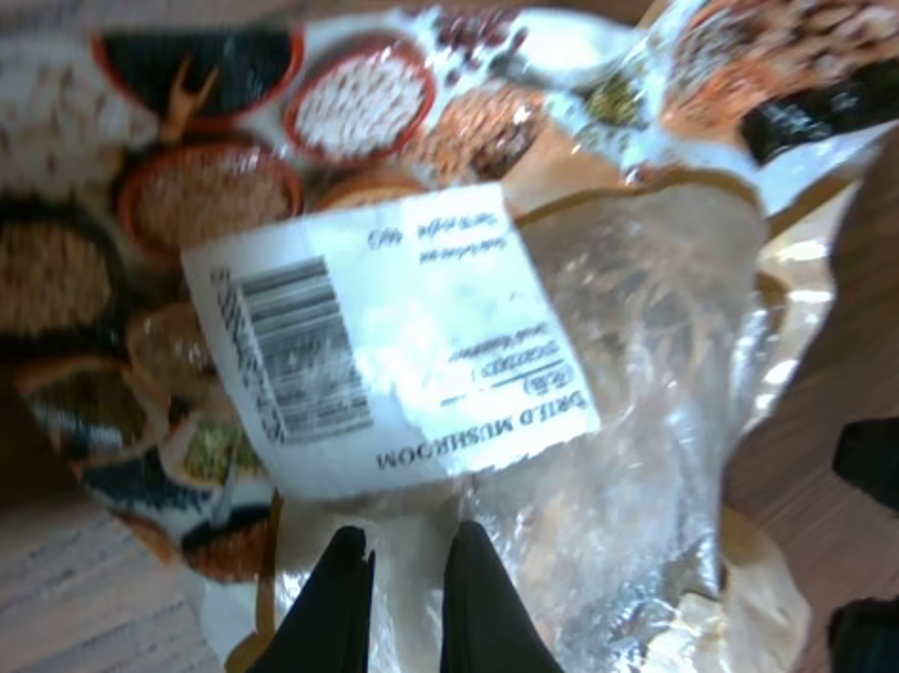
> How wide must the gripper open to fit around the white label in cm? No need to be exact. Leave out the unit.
5
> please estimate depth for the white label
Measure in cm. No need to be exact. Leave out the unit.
9
